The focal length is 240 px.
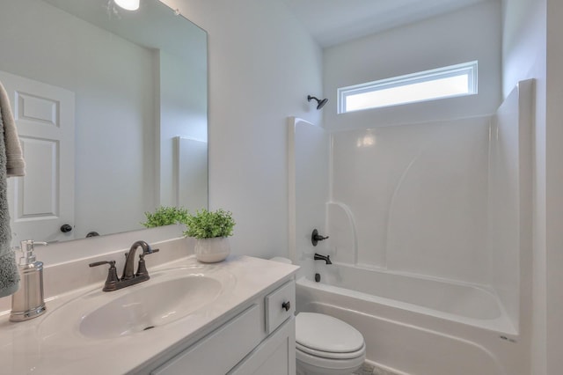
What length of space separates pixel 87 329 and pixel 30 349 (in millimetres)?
152

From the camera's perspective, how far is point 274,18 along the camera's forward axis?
184cm

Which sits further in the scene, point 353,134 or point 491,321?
point 353,134

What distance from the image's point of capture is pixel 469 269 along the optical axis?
2051mm

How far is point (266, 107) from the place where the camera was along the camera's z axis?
68.9 inches

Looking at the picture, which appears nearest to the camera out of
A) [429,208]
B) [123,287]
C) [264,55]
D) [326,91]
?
[123,287]

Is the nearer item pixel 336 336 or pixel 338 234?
pixel 336 336

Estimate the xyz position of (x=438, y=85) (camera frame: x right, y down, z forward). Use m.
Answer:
(1.46, -0.94, 2.27)

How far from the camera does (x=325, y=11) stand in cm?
206

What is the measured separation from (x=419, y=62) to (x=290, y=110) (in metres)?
1.32

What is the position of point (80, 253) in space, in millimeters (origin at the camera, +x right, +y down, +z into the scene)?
(-697, 227, 846)

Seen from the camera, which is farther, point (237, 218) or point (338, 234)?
point (338, 234)

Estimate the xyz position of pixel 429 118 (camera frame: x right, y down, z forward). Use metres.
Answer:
(1.36, -0.63, 2.23)

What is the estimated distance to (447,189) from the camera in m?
2.15

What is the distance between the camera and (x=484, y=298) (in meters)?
1.91

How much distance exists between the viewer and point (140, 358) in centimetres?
50

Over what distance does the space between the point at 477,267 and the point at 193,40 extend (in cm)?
262

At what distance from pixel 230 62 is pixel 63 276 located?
4.22 ft

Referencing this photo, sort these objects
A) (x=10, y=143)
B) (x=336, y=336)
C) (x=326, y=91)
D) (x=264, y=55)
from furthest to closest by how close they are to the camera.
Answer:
(x=326, y=91) > (x=264, y=55) > (x=336, y=336) > (x=10, y=143)

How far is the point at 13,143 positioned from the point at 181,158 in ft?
2.21

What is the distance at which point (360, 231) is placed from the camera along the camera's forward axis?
8.14ft

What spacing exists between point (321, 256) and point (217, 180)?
1.36 meters

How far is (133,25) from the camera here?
101 centimetres
